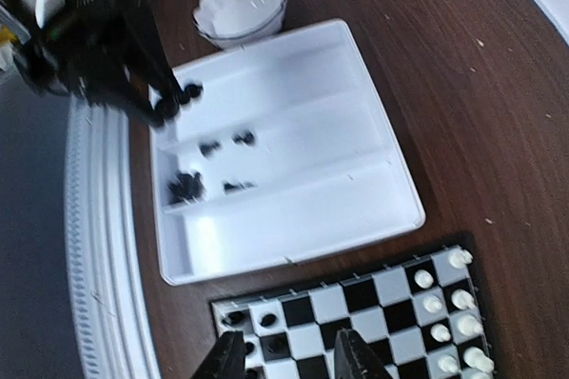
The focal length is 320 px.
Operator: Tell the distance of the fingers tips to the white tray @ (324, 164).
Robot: 28 centimeters
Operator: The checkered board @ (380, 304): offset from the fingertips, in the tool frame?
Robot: right by 9 centimeters / down by 15 centimeters / forward by 15 centimeters
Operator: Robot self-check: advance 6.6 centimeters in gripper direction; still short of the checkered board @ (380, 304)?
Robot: yes
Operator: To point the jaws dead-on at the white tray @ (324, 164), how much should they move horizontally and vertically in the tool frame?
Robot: right by 4 centimeters / down by 5 centimeters
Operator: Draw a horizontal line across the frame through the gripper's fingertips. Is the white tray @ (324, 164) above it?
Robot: yes
